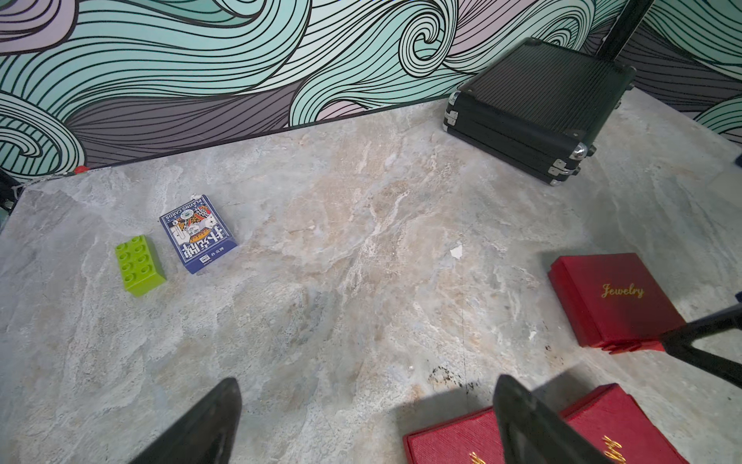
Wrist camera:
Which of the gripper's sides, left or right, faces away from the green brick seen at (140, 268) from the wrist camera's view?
right
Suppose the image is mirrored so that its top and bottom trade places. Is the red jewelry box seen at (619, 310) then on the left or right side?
right
